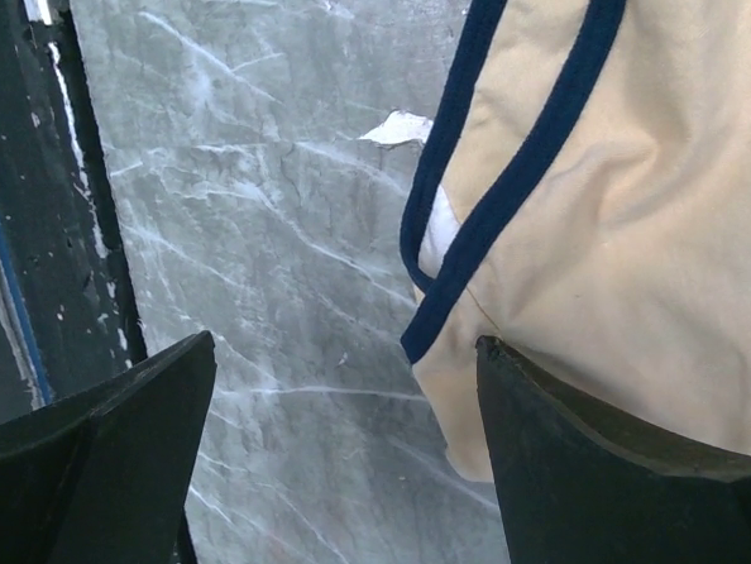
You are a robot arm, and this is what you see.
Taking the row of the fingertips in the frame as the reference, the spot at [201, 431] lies below it.
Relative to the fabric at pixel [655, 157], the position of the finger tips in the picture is lower.
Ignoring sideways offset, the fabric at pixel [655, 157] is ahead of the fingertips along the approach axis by 1.3 centimeters.
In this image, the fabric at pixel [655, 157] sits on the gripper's right.
